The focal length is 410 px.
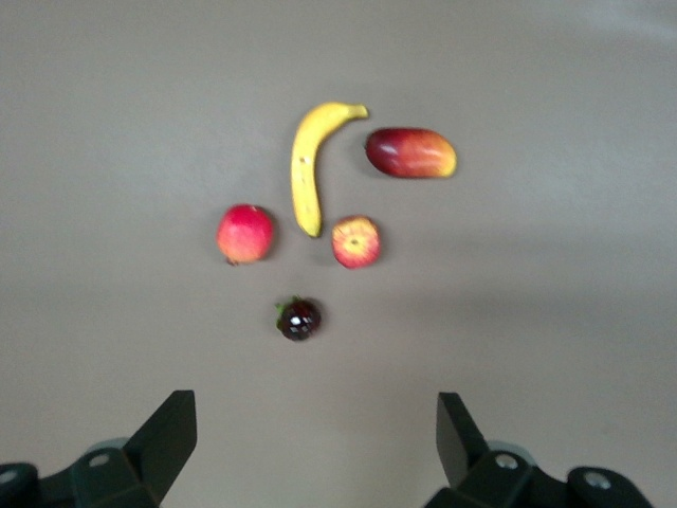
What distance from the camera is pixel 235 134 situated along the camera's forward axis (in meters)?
0.582

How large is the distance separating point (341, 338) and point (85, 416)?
1.429 feet

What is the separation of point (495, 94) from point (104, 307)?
0.654 meters

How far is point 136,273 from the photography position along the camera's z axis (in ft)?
2.024

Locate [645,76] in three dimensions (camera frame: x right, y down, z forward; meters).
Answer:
(0.412, -0.246, 0.551)

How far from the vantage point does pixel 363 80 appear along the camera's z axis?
1.853 feet

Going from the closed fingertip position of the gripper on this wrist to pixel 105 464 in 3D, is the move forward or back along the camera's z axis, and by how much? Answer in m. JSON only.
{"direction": "back", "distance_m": 0.062}

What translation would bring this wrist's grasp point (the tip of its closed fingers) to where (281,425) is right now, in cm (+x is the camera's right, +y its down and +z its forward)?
(-8.4, 20.2, 48.0)

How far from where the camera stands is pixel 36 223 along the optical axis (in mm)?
610

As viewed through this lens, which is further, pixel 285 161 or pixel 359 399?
pixel 359 399

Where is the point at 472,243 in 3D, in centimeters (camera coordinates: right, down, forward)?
(18.8, -2.1, 59.2)

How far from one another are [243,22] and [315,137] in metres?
0.191

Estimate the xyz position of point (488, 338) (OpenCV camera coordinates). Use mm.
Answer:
(219, 119, 611)

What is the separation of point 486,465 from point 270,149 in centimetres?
54.0

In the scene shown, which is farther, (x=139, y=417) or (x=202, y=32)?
(x=139, y=417)

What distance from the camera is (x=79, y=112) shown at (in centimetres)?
58.5

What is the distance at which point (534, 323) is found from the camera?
1.984 ft

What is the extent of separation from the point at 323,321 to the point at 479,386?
0.259m

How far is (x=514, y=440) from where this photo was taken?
24.93 inches

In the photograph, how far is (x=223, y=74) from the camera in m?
0.570

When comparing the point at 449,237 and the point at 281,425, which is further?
the point at 281,425

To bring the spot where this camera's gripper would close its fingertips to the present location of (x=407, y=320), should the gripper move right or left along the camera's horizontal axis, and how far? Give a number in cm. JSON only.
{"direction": "right", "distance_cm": 10.9}

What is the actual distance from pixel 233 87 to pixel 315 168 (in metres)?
0.161

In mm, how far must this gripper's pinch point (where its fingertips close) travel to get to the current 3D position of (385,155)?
418

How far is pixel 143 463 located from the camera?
11.4 cm
